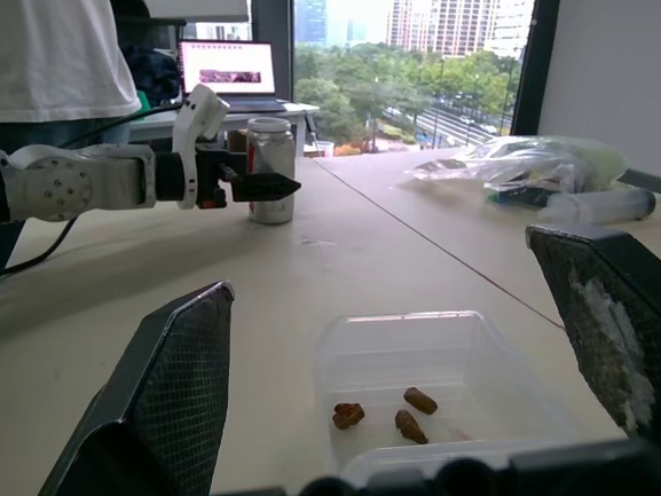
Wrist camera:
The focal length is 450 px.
1. Could you estimate how far the white shirt at 55,50 is from the camera? A rough figure will do.
87 centimeters
2. Checking: how far is the spot at pixel 459,254 from my camera right now? A rough figure will do.
47 centimeters
3. Quick one: depth of the spot at pixel 112,378? A rough figure will do.
7 centimeters
4. Report the depth value at the spot at pixel 125,167. A rough figure will do.
39 centimeters
5. Depth of the spot at pixel 104,206 from the viewer? A rough figure will do.
39 centimeters
6. Could you tell me how far apart the white shirt at 55,50 and the spot at pixel 459,254 really are? A rough figure will do.
87 centimeters
7. How far away from the viewer does the spot at pixel 335,442 sit? A rough figure will do.
25 centimeters
8. how far away is the spot at pixel 533,179 from the camera in this shot
A rough figure will do.
63 centimeters
